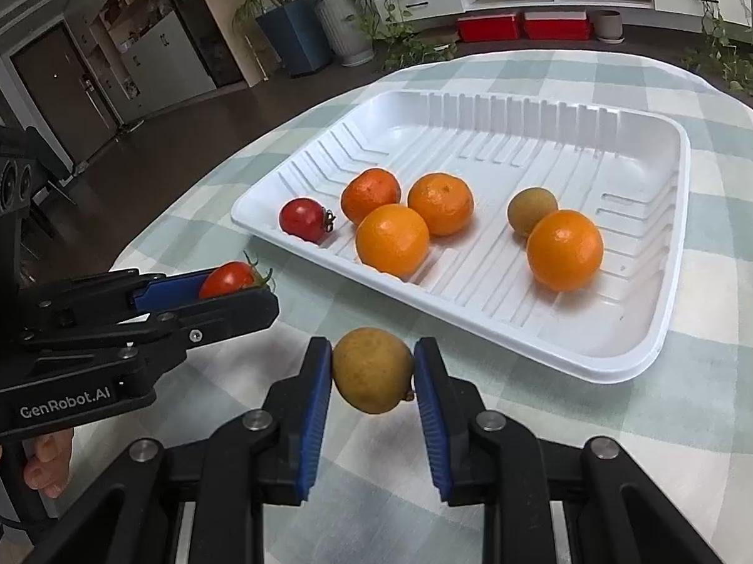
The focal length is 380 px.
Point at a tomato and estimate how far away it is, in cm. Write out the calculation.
Position in the image: (305, 220)
Edges: (281, 209), (332, 228)
Apparent size = sqrt((332 - 281)^2 + (228 - 209)^2) = 54 px
True size: about 3.6 cm
Depth = focal length * true size / apparent size = 380 * 3.6 / 54 = 25.3 cm
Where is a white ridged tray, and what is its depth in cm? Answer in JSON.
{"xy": [618, 166], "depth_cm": 21.6}
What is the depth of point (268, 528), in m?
0.133
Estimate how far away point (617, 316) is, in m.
0.147
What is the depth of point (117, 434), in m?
0.195
